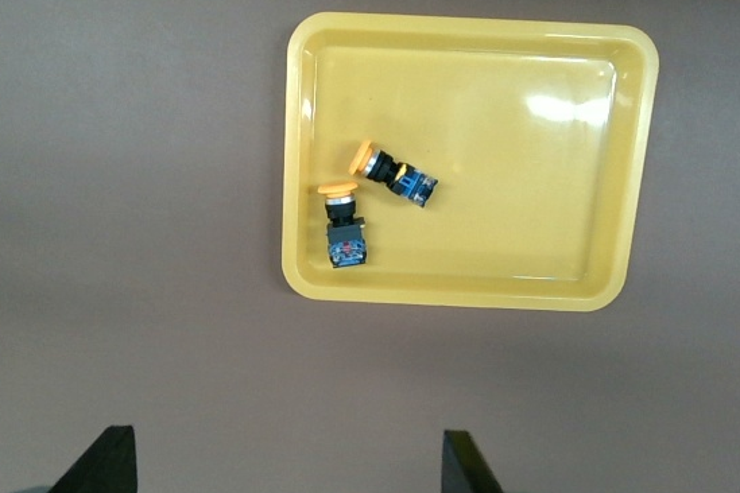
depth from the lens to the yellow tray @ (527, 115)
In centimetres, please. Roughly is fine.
50 centimeters.

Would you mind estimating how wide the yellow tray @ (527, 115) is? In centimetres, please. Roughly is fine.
33 centimeters.

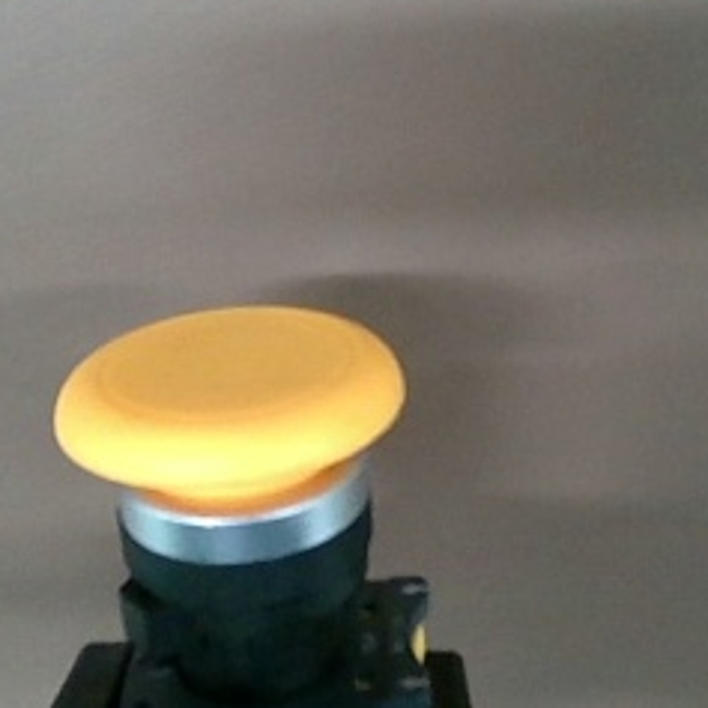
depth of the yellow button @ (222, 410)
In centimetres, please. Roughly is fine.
12 centimeters.

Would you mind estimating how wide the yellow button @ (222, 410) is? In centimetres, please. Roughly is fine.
4 centimeters.

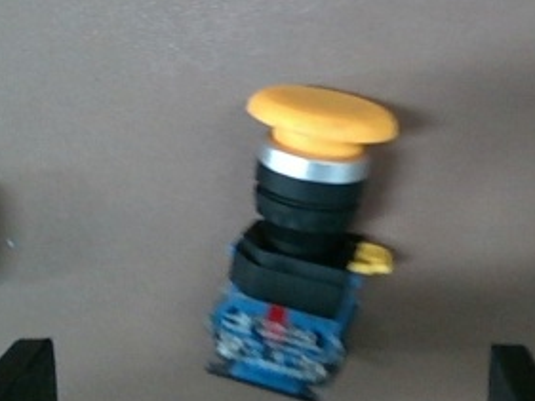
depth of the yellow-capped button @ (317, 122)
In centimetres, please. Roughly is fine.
19 centimeters.

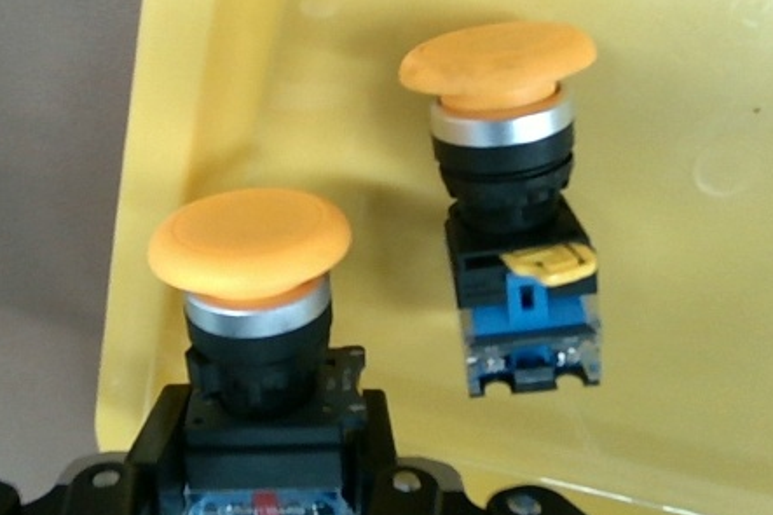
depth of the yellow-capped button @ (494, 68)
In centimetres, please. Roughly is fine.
13 centimeters.

